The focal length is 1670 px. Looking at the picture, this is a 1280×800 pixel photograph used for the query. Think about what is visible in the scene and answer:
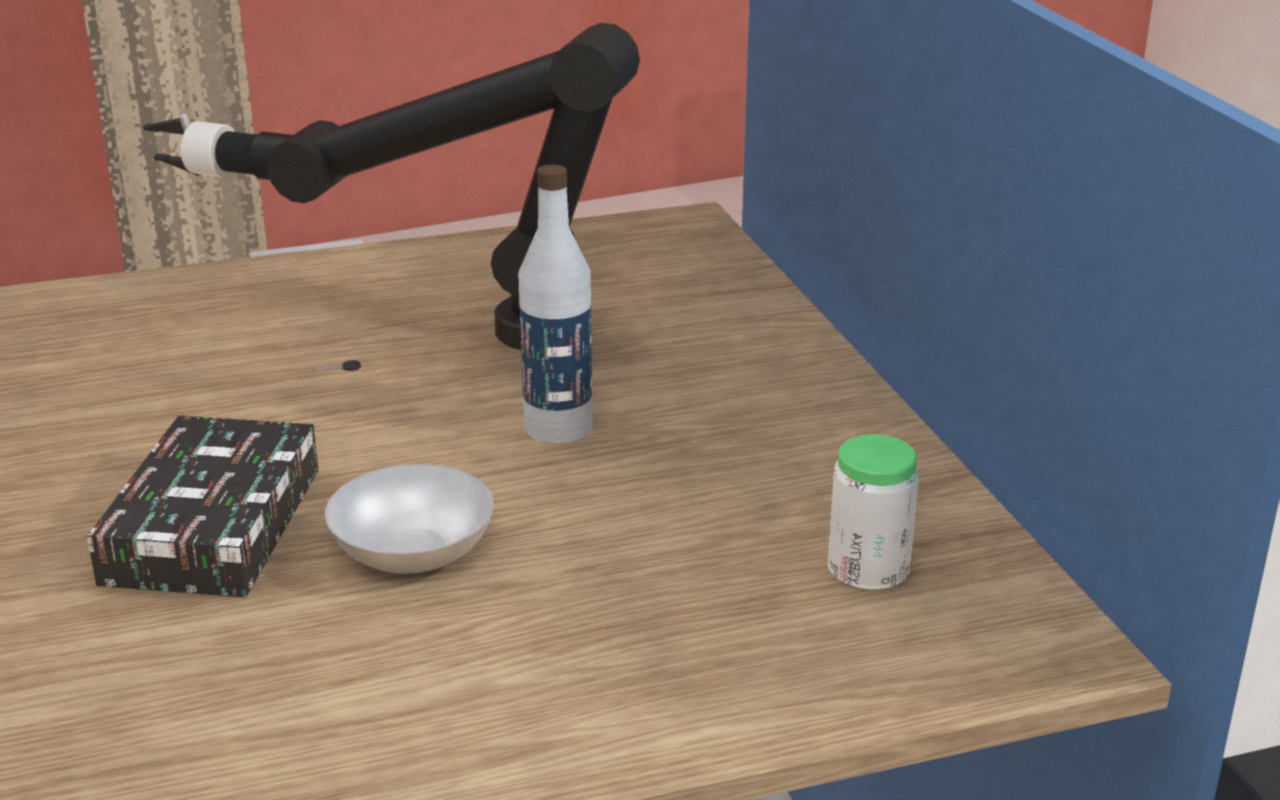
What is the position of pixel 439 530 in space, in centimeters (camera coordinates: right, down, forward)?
(-19.9, 13.0, 166.2)

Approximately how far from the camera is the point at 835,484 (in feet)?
5.100

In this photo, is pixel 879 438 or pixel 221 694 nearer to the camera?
pixel 221 694

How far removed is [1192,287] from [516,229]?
0.842m

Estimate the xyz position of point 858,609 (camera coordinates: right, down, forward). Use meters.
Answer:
(0.203, 0.195, 1.555)

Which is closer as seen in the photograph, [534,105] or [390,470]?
[390,470]

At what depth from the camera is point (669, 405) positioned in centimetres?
189.8

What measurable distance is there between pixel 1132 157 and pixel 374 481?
2.577ft

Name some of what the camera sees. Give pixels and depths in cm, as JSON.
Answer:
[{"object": "key", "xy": [344, 365], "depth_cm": 197.5}, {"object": "bowl", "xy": [409, 516], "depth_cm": 167.7}]

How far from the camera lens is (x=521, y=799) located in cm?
132.9

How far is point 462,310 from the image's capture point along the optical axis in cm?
211.5

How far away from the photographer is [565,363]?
1.778 metres

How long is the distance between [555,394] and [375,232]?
2.934 meters

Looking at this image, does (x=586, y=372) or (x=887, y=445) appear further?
(x=586, y=372)

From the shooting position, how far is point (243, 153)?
204.2 cm

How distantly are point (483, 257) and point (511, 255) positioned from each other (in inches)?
11.78

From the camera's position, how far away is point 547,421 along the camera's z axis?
1.812m

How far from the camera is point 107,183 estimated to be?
13.984 feet
